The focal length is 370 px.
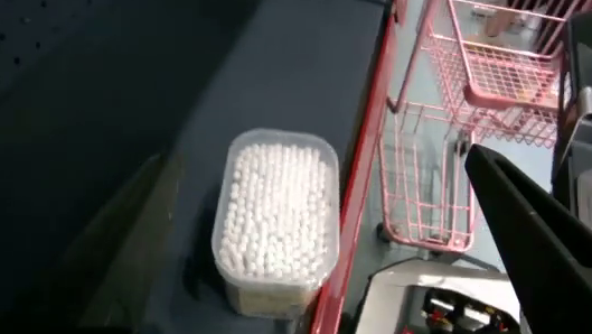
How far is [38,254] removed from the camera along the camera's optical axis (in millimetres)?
238

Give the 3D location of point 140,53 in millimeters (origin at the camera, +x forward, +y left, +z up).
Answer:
(346, 148, 108)

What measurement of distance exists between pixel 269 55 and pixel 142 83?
0.12m

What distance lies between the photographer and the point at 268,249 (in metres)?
0.17

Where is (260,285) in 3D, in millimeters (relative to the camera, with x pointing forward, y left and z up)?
(163, 16, -53)

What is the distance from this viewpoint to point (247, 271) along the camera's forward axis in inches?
6.41

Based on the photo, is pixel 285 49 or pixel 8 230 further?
pixel 285 49

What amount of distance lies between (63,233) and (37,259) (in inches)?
0.83

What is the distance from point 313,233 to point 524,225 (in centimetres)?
9.8

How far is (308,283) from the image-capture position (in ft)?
0.54

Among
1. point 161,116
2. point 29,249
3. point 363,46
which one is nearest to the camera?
point 29,249

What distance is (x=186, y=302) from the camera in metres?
0.22

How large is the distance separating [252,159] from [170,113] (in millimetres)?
143

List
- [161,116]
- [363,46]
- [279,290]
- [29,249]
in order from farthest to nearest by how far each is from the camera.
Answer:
[363,46] > [161,116] > [29,249] > [279,290]

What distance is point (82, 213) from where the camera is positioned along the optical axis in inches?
10.08

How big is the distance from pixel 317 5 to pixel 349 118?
0.554 ft

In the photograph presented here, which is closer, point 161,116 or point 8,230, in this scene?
point 8,230

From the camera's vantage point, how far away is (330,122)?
30.5 centimetres

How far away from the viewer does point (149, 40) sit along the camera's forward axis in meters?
0.36

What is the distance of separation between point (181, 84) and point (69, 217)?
0.14 m

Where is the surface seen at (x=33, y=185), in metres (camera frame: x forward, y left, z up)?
(0.265, 0.192, -0.014)

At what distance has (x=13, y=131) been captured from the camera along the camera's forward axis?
28.6 centimetres
